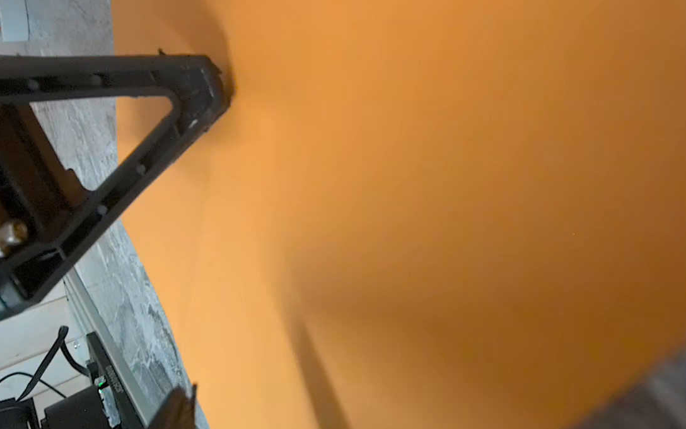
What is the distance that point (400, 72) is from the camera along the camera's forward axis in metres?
0.071

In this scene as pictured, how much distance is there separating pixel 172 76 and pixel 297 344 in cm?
8.0

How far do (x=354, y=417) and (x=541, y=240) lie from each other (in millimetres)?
71

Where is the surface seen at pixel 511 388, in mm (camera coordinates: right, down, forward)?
(28, 27, 81)

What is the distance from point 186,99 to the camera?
4.28 inches

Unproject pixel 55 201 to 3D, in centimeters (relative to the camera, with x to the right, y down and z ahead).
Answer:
(-8.2, -0.3, 11.0)

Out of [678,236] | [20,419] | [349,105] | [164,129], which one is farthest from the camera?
[20,419]

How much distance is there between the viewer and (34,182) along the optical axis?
4.14 inches

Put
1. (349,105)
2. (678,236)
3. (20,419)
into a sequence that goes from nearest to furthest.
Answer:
(678,236), (349,105), (20,419)

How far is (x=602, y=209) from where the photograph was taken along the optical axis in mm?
62

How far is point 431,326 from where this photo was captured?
89 mm

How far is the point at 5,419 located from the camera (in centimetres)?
33.3

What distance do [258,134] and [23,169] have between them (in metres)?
0.064

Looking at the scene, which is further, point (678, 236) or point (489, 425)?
point (489, 425)

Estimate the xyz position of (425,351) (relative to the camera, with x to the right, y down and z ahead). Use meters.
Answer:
(0.016, 0.025, 0.092)

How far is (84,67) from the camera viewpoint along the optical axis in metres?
0.098

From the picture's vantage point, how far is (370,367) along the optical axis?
10.6cm

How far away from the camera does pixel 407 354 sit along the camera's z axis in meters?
0.096

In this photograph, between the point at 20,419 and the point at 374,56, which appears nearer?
the point at 374,56

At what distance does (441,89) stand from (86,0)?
22.6cm

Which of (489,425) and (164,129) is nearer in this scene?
(489,425)

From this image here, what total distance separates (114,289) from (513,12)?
357mm
